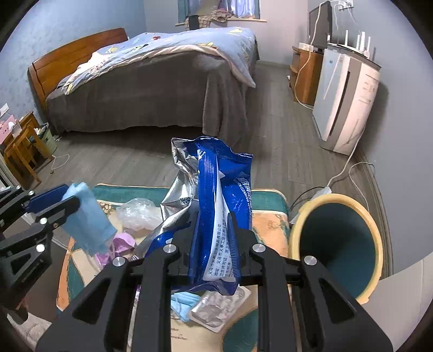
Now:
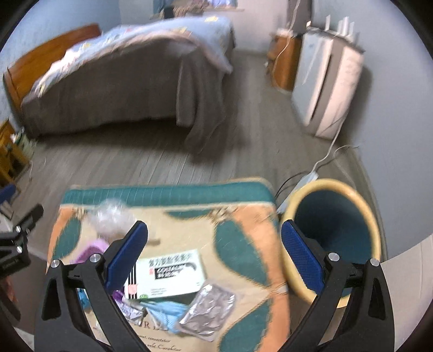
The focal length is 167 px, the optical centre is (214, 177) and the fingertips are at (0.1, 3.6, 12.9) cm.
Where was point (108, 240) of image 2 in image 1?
[133, 234]
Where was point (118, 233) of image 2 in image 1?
[144, 228]
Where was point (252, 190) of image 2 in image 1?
[268, 200]
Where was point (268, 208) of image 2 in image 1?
[281, 217]
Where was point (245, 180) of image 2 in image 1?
[263, 191]
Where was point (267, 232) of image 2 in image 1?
[278, 238]
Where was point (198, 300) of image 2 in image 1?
[210, 292]
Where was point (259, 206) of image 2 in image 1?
[273, 214]
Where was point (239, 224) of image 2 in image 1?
[254, 229]
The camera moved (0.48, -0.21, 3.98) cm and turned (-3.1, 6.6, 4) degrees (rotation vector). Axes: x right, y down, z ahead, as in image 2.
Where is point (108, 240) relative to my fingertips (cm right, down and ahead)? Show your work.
Same point in image 1: (133, 234)
Lens distortion: too large to triangulate
Depth ≈ 26.0 cm
Right of the camera ≈ -20.7 cm
Down from the camera ≈ 12.3 cm
Offset = (right, down, depth) - fingertips = (-20.7, 12.3, 26.0) - (0.1, 3.6, 12.9) = (-20.8, 8.7, 13.1) cm
Between the fingers? no
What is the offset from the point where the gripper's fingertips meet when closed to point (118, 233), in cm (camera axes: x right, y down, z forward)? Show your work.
Same point in image 1: (144, 228)
Lens distortion: too large to triangulate
Depth ≈ 25.6 cm
Right of the camera ≈ -17.6 cm
Down from the camera ≈ 10.3 cm
Offset = (right, down, depth) - fingertips = (-17.6, 10.3, 25.6) - (0.1, 3.6, 12.9) = (-17.7, 6.7, 12.7) cm
Between the fingers? no
